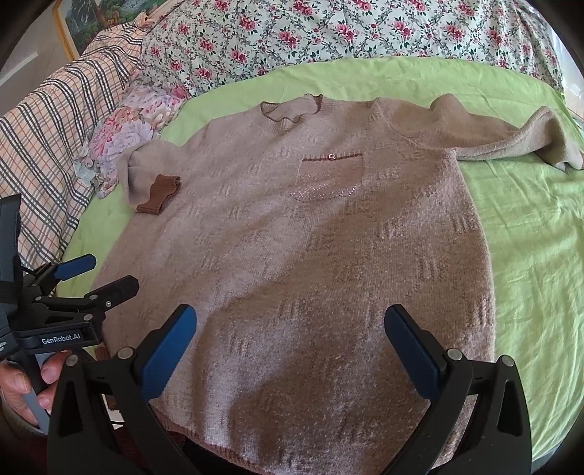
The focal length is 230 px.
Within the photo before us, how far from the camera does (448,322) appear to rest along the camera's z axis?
100 millimetres

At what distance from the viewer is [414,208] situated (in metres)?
0.160

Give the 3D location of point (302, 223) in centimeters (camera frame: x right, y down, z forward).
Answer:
(1.3, -1.7, 21.5)

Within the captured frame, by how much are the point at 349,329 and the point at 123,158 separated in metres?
0.543

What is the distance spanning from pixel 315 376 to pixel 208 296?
11.3 cm

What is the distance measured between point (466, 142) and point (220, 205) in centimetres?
31.6

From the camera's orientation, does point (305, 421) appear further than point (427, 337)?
Yes

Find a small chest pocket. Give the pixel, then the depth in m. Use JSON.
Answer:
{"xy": [330, 175], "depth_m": 0.247}

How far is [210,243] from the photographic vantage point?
0.230m

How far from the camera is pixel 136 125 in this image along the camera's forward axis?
518 millimetres

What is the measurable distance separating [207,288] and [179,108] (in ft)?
2.255

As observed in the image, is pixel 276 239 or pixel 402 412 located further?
pixel 276 239

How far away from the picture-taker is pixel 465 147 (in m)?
0.181

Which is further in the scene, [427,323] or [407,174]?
[407,174]

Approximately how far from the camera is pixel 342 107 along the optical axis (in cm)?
34.1

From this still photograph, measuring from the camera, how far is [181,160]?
1.266ft

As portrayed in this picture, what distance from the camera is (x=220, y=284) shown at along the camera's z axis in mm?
189

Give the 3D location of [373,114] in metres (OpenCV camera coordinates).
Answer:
(0.126, -0.190, 0.283)

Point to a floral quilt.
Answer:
(328, 33)
